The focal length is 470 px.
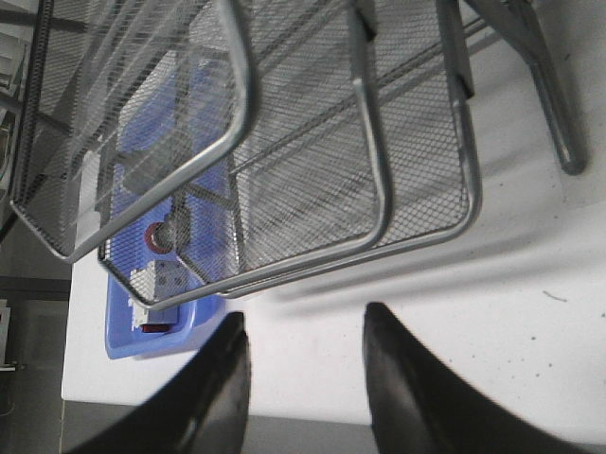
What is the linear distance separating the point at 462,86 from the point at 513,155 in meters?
0.075

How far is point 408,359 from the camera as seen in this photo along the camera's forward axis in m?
0.084

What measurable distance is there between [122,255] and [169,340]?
133 millimetres

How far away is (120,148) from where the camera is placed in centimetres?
29.8

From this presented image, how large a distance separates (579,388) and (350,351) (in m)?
0.140

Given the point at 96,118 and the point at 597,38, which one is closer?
the point at 597,38

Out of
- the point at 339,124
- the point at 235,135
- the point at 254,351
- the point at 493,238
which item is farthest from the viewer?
the point at 254,351

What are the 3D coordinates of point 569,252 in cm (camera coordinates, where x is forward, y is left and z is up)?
(21.7, -12.4, -1.7)

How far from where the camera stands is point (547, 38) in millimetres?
242

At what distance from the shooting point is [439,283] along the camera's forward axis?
26.8 cm

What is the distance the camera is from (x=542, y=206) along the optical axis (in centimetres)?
23.0

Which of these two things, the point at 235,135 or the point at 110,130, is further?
the point at 110,130

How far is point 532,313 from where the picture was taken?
8.86 inches

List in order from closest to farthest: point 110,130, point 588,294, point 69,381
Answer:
point 588,294
point 110,130
point 69,381

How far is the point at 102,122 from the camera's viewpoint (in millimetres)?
321

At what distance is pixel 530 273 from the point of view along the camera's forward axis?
229mm

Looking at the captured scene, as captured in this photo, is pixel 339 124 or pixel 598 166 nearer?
pixel 598 166

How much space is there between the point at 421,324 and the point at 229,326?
0.196 m

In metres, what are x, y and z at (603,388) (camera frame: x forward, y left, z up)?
(0.198, -0.128, -0.073)

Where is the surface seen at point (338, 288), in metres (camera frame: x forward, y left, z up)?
(0.332, -0.027, -0.051)

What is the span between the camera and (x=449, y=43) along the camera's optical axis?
0.649 ft

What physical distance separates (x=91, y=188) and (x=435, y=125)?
22.6 centimetres

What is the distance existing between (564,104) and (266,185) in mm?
243
